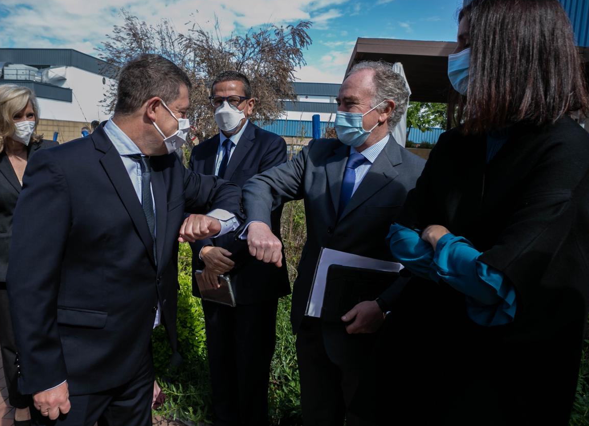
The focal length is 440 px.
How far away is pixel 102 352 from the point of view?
1.85 metres

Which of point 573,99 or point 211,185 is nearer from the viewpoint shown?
point 573,99

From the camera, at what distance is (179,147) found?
221cm

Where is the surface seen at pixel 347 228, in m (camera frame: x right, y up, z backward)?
(0.26, -0.07, -2.12)

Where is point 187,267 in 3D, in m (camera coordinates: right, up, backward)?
(-1.41, -0.72, -5.83)

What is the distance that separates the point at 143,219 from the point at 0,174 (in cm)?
195

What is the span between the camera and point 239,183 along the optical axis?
3.02m

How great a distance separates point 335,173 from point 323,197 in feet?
0.46

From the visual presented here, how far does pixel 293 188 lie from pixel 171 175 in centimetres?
65

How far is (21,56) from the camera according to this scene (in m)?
36.7

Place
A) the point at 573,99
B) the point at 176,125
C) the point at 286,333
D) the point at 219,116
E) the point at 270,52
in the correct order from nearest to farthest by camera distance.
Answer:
1. the point at 573,99
2. the point at 176,125
3. the point at 219,116
4. the point at 286,333
5. the point at 270,52

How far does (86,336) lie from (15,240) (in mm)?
481

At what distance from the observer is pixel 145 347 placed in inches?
81.0

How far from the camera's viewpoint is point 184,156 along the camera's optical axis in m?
7.60

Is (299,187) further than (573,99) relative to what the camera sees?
Yes

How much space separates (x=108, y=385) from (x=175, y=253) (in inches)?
28.3

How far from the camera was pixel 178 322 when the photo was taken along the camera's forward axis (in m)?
3.88

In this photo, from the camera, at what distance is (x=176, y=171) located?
2.26m

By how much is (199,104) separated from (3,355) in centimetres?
1063

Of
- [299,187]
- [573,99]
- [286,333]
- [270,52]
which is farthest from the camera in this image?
[270,52]

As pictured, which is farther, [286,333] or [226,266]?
[286,333]

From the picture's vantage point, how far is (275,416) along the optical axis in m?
3.24

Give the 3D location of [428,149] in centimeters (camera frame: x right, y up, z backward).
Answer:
(573, 273, -1890)
